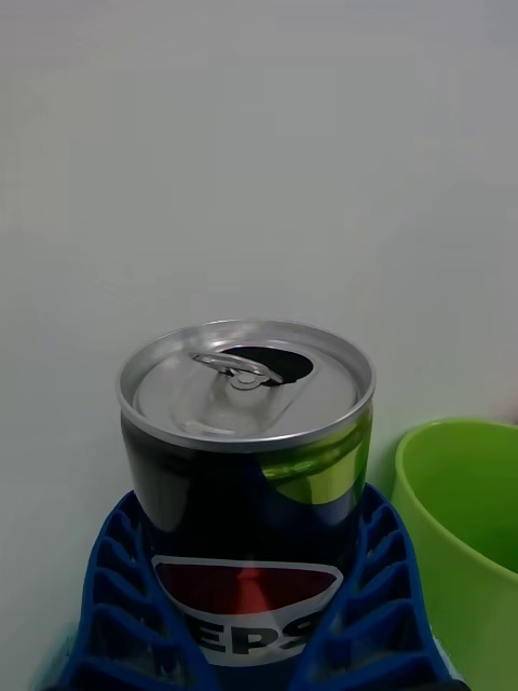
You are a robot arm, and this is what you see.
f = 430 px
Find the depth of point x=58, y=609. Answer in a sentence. Point x=58, y=609 sits about 231 mm away.
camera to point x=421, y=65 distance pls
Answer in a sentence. The depth is 223 mm.
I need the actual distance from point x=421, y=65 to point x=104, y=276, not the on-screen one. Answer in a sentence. They're about 198 mm apart.
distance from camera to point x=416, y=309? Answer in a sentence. I'd say 279 mm.
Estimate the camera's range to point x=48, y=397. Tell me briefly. About 192 mm from the camera.
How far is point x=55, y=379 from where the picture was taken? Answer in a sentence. It's 190 mm away.
